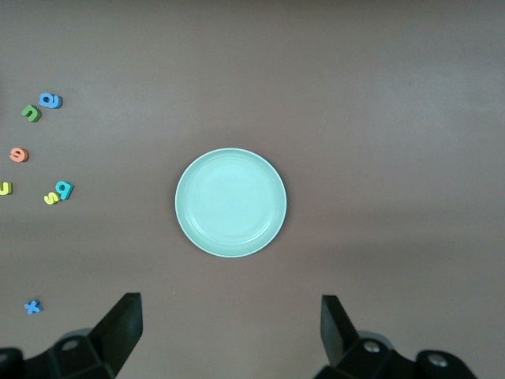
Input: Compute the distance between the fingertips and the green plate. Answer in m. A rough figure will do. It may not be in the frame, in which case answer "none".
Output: 0.40 m
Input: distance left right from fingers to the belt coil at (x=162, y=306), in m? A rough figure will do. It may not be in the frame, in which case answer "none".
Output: none
